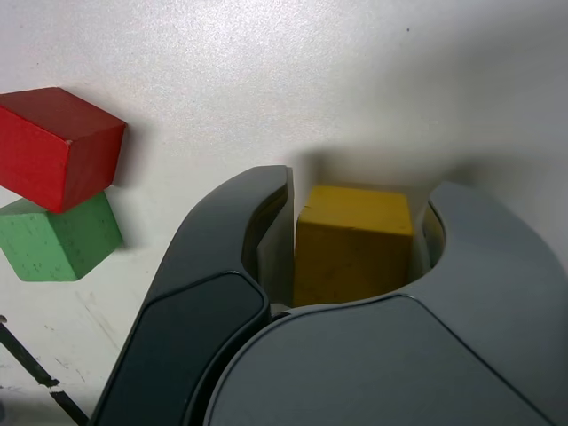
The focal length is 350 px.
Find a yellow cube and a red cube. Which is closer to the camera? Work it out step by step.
Yellow cube: at (354, 244), depth ≈ 11.6 cm
Red cube: at (58, 147), depth ≈ 14.8 cm
Comparison: 11.6 < 14.8
Closer: yellow cube
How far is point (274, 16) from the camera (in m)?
0.143
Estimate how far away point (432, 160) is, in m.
0.157
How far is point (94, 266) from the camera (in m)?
0.192
